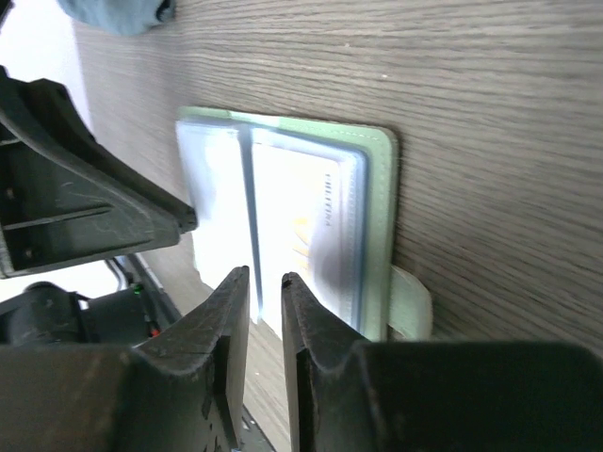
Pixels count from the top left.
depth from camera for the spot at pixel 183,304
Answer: It's roughly 14.1 inches from the lens.
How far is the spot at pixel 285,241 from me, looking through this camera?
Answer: Looks like 6.4 inches.
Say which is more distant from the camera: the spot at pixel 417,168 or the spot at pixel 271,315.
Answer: The spot at pixel 271,315 is further away.
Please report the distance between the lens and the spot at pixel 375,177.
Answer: Roughly 4.9 inches.
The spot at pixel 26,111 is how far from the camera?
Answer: Roughly 7.2 inches from the viewpoint.
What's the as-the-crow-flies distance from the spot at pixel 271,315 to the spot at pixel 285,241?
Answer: Approximately 1.9 inches.
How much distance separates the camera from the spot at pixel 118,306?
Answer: I'd say 16.0 inches.
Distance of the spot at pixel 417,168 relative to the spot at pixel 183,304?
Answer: Best guess: 11.5 inches.
